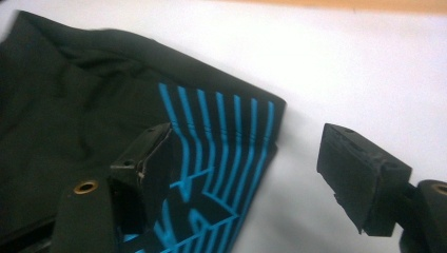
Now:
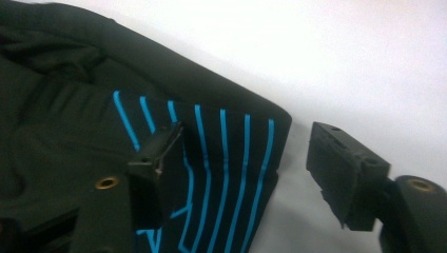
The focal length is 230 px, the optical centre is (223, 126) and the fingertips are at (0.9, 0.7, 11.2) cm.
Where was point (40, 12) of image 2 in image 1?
[98, 36]
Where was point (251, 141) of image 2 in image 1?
[257, 119]
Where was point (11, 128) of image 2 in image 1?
[80, 113]
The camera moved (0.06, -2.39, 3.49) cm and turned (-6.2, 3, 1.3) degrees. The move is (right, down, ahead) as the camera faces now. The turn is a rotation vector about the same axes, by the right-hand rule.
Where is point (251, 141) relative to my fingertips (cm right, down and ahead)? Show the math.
Match in image 1: (257, 119)
Lens distortion: small
Without the rotation = (257, 119) rotated by (6.2, -3, -1.3) degrees = (245, 93)
Disparity in y = 93 - 141 = -48 px
Pixels from centre = 93 - 126 = -33 px
Depth = (focal length × move down - pixels from centre × move ahead) / disparity = (230 × (-2.39) - (-33) × 3.49) / (-48) = (-549.7 - (-115.17)) / (-48) = -434.53 / (-48) = 9.1 cm
Right of the camera = (x - centre x) × depth / focal length = (251 - 223) × 9.1 / 230 = 1.1 cm
Down from the camera = (y - centre y) × depth / focal length = (141 - 126) × 9.1 / 230 = 0.6 cm
Offset = (right, down, depth) - fingertips = (1.1, 0.6, 9.1) - (0.9, 0.7, 11.2) = (0.2, -0.1, -2.1) cm
Between the fingers? yes
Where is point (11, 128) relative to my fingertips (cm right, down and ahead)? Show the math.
Match in image 1: (80, 113)
Lens distortion: small
Without the rotation = (80, 113) rotated by (6.2, -3, -1.3) degrees = (60, 90)
Disparity in x = 60 - 11 = 49 px
Pixels from centre = 60 - 223 = -163 px
Depth = (focal length × move right - pixels from centre × move ahead) / disparity = (230 × 0.06 - (-163) × 3.49) / 49 = (13.8 - (-568.87)) / 49 = 582.67 / 49 = 11.9 cm
Right of the camera = (x - centre x) × depth / focal length = (11 - 223) × 11.9 / 230 = -11.0 cm
Down from the camera = (y - centre y) × depth / focal length = (128 - 126) × 11.9 / 230 = 0.1 cm
Offset = (right, down, depth) - fingertips = (-11.0, 0.1, 11.9) - (0.9, 0.7, 11.2) = (-11.9, -0.6, 0.7) cm
Between the fingers? no
